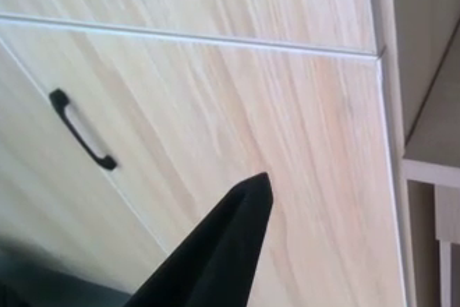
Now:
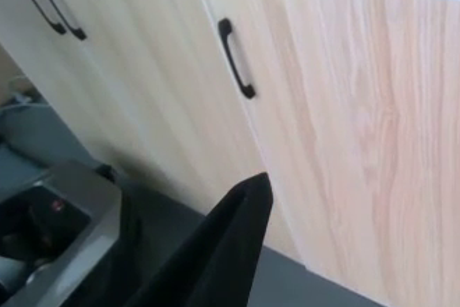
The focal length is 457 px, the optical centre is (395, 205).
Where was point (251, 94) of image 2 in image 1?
[111, 165]
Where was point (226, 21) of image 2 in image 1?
[59, 92]
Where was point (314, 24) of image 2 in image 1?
[155, 88]
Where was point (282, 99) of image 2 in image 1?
[146, 166]
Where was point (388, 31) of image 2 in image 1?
[236, 89]
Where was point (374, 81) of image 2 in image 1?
[236, 140]
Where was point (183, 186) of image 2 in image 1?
[70, 260]
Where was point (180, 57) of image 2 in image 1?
[21, 133]
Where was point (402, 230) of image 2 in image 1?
[309, 281]
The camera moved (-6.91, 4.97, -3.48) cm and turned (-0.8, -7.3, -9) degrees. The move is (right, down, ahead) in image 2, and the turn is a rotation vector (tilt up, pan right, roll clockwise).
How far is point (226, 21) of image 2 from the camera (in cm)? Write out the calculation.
Same point in image 1: (59, 92)
Lens distortion: too large to triangulate
Depth ~ 57.5 cm
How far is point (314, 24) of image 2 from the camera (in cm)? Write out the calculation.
Same point in image 1: (155, 88)
Lens distortion: small
Corrected for the turn = (155, 88) rotated by (0.8, 7.3, 9) degrees = (244, 58)
Disparity in x = 244 - 314 = -70 px
Pixels from centre = 244 - 395 = -151 px
Depth = (focal length * move right - pixels from centre * move ahead) / disparity = (457 * (-6.91) - (-151) * (-3.48)) / (-70) = (-3157.87 - 525.48) / (-70) = -3683.35 / (-70) = 52.6 cm
